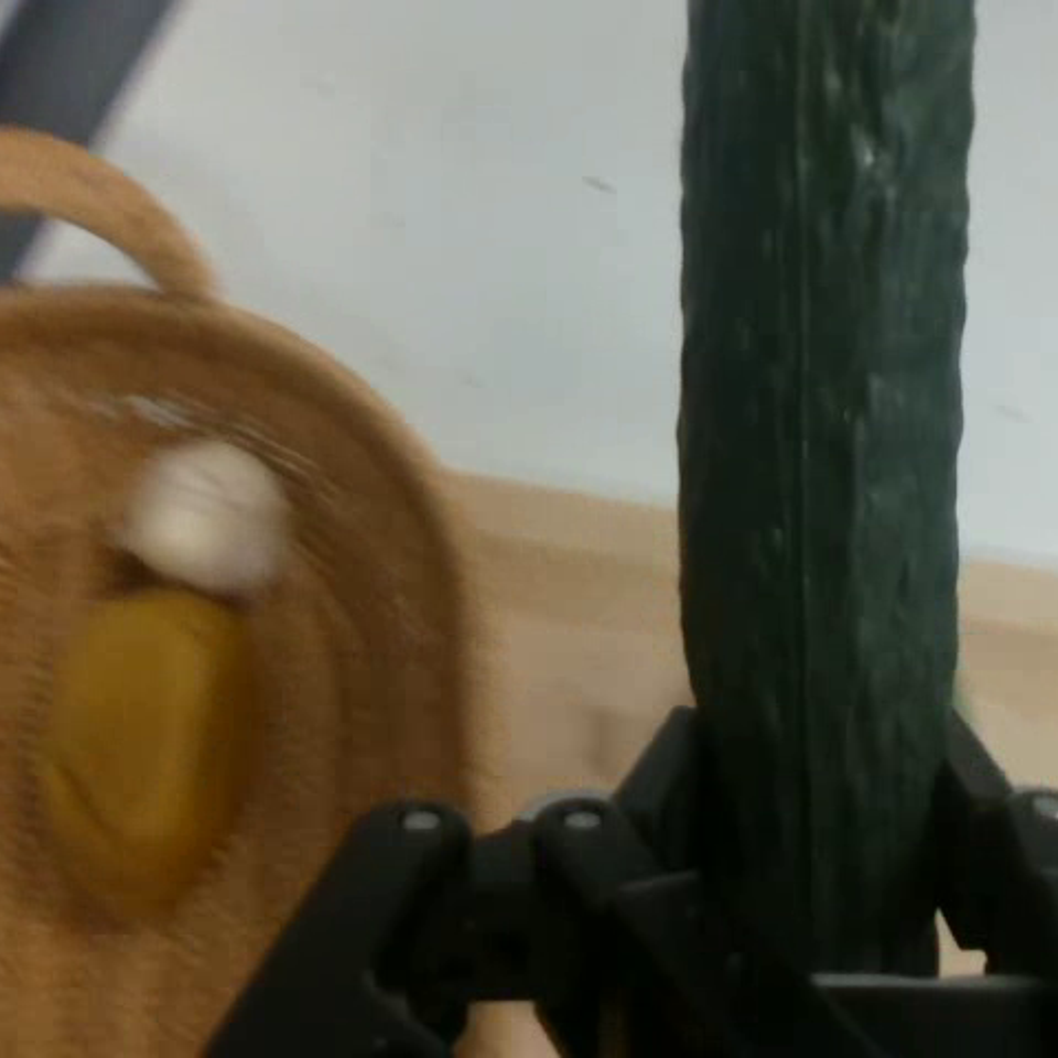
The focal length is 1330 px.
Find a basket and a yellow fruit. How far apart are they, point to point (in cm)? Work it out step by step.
Basket: at (25, 402), depth: about 42.1 cm
Yellow fruit: at (153, 717), depth: about 37.8 cm
Gap in the image plane: about 10.7 cm
Depth gap = 42.1 - 37.8 = 4.3 cm
Straight-line distance = sqrt(gap in the image plane^2 + depth gap^2) = sqrt(10.7^2 + 4.3^2) = 11.5 cm
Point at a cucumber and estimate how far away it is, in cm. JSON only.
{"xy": [829, 109], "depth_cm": 13.8}
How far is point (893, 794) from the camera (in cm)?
15.0
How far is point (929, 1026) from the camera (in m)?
0.105
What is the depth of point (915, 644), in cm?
14.8
